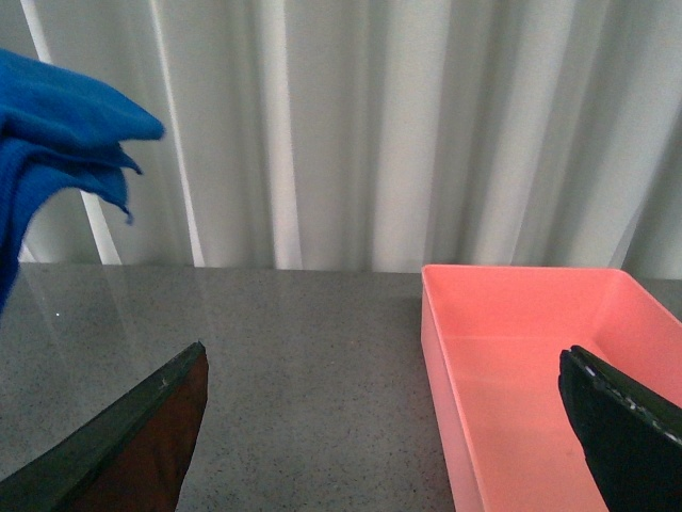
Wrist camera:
Am I right that the spot at pixel (234, 413) is closer to the camera than the spot at pixel (494, 353), or not? (yes/no)
=> yes
Am I right that the spot at pixel (441, 396) is closer to the camera than the spot at pixel (540, 342), or not? (yes/no)
=> yes
Am I right that the spot at pixel (46, 420) is closer to the camera than the spot at pixel (227, 272), or not? (yes/no)
=> yes
